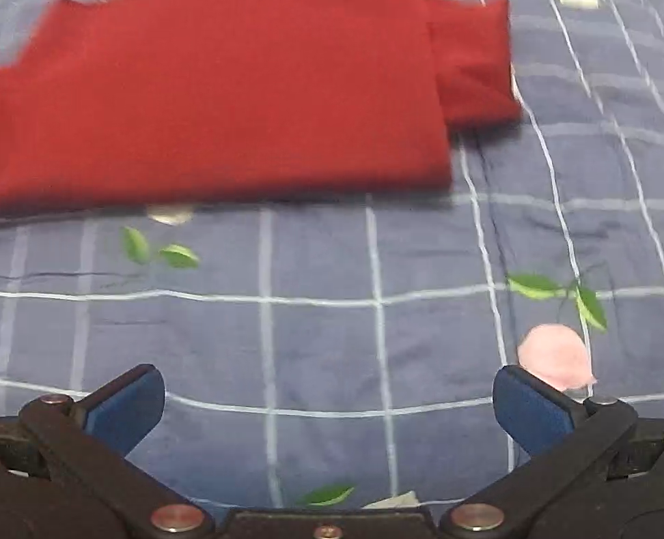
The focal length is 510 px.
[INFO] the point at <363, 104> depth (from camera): 33.5 centimeters
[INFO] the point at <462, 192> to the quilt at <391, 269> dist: 7.5 centimeters
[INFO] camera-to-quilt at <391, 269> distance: 31.4 centimeters
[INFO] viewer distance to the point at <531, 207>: 32.3 centimeters
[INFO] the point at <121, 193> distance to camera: 33.4 centimeters
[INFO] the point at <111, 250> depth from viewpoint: 33.7 centimeters
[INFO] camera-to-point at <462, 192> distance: 33.3 centimeters
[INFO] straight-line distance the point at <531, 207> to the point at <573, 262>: 4.7 centimeters
